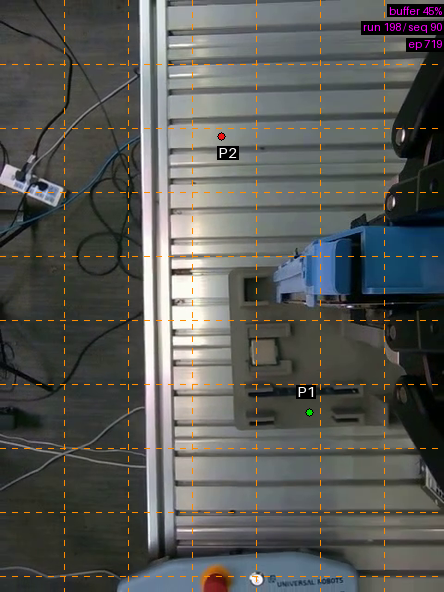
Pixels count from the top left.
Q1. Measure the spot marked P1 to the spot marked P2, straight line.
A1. Around 37.7cm

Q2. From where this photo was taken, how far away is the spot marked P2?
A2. Around 48.4cm

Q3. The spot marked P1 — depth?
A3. Around 46.9cm

